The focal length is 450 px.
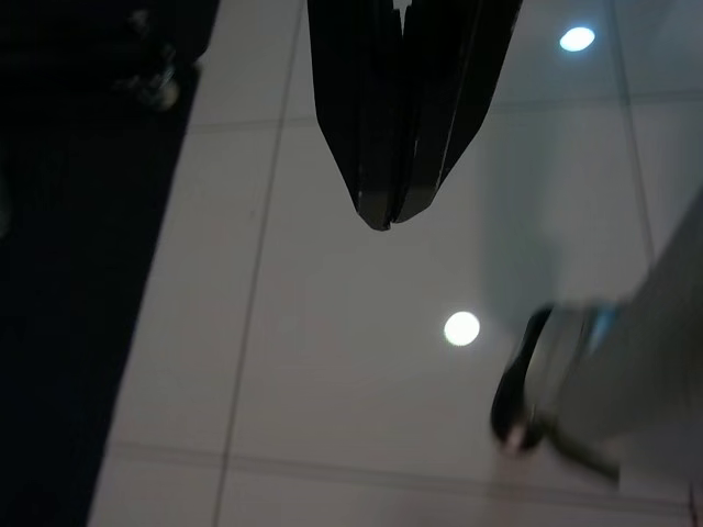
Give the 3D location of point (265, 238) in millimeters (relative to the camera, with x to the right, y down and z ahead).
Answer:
(-137, -31, 705)

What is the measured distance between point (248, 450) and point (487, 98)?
0.641 m

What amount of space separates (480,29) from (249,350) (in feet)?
2.130

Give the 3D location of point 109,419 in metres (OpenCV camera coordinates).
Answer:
(-0.359, 0.239, 0.656)

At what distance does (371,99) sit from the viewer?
0.232 feet

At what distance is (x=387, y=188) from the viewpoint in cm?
8.7

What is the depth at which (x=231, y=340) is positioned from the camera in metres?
0.673

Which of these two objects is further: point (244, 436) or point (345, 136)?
point (244, 436)

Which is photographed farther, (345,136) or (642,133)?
(642,133)

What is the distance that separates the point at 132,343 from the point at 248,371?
193 mm

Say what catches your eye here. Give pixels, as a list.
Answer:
- black mat (67,275)

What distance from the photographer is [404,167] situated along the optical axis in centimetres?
8.1

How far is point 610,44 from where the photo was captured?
70.1 centimetres

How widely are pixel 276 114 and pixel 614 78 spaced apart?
553 millimetres

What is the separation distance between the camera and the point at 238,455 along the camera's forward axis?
0.620 m

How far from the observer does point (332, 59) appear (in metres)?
0.069

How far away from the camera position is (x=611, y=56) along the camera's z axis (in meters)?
0.699
